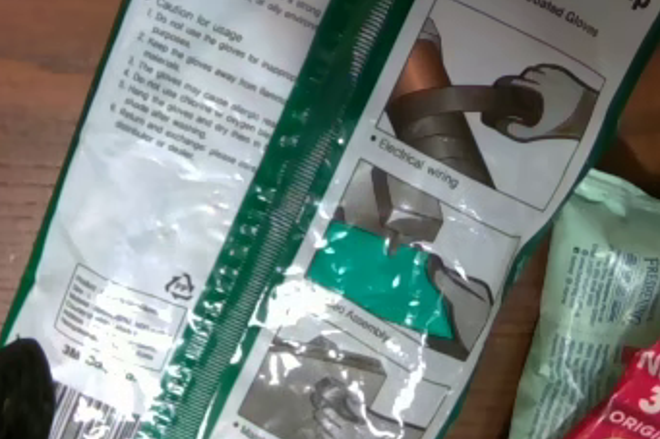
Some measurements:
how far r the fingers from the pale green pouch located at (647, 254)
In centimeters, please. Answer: 11
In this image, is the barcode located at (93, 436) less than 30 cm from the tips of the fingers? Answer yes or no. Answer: Yes
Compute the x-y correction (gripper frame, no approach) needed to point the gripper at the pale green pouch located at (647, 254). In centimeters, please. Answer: right by 8 / down by 2
